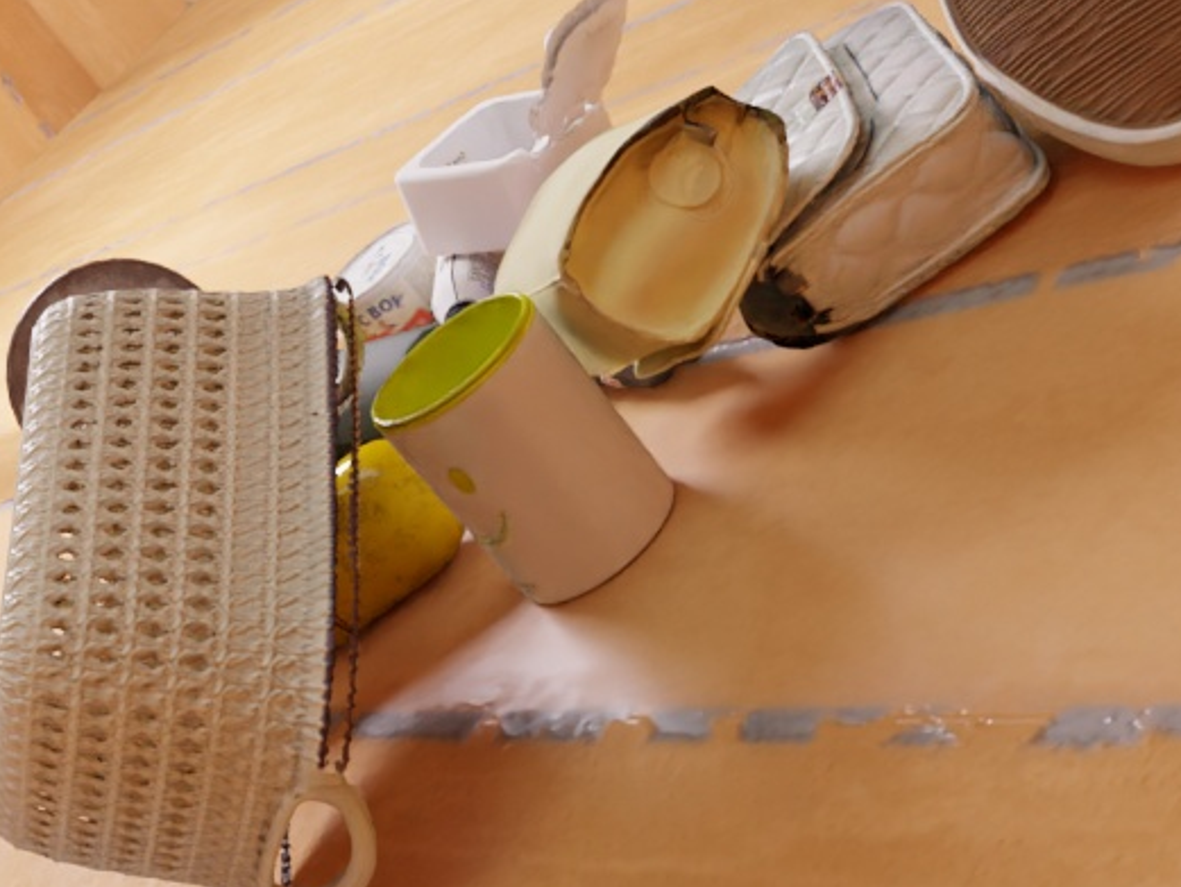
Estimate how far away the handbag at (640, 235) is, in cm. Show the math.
Endpoints: (773, 113), (567, 348)
Physical span ~ 13.1 cm
Span in pixels = sqrt((773 - 567)**2 + (348 - 113)**2) = 313 px
Focal length ~ 2080 px
Depth = focal length * physical span / span in pixels = 2080 * 13.1 / 313 = 87.1 cm
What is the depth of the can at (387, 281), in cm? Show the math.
Endpoints: (389, 228), (427, 326)
Physical span ~ 6.5 cm
Span in pixels = sqrt((427 - 389)**2 + (326 - 228)**2) = 105 px
Depth = focal length * physical span / span in pixels = 2080 * 6.5 / 105 = 128.8 cm
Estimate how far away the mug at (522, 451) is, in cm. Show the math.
Endpoints: (428, 333), (620, 573)
Physical span ~ 12.8 cm
Span in pixels = sqrt((620 - 428)**2 + (573 - 333)**2) = 307 px
Depth = focal length * physical span / span in pixels = 2080 * 12.8 / 307 = 86.7 cm
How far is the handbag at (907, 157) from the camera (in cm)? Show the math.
Endpoints: (742, 318), (995, 98)
Physical span ~ 15.0 cm
Span in pixels = sqrt((995 - 742)**2 + (318 - 98)**2) = 335 px
Depth = focal length * physical span / span in pixels = 2080 * 15.0 / 335 = 93.1 cm
